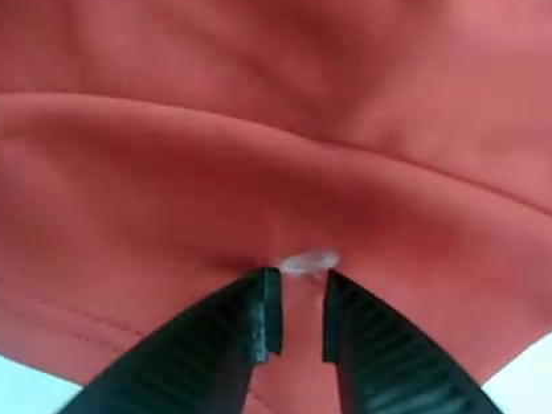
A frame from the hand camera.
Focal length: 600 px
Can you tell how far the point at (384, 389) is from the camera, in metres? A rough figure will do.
0.09 metres

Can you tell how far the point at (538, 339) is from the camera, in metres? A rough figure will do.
0.13 metres

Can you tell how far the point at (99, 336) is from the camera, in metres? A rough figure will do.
0.14 metres

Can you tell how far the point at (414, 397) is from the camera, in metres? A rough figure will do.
0.09 metres

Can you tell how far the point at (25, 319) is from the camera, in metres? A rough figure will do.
0.14 metres

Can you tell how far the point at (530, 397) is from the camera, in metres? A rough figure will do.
0.14 metres

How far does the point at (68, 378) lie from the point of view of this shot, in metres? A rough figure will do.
0.14 metres

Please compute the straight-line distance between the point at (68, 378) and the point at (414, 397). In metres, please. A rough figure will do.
0.08 metres

